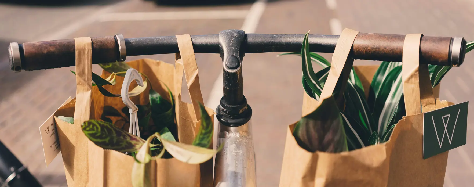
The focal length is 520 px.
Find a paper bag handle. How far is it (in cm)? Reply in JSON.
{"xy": [83, 79], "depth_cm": 66.8}
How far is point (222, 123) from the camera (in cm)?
69.1
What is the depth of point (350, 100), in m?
0.773
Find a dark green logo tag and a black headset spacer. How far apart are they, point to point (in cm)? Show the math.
Dark green logo tag: pixel (444, 129), depth ≈ 67.5 cm
Black headset spacer: pixel (233, 113), depth ≈ 68.1 cm
Difference across the image ≈ 27.5 cm
Depth difference = 68.1 - 67.5 = 0.6 cm
Distance = sqrt(difference across the image^2 + depth difference^2) = sqrt(27.5^2 + 0.6^2) = 27.5 cm
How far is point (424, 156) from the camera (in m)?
0.664
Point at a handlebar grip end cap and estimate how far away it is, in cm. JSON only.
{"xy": [458, 50], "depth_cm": 63.0}
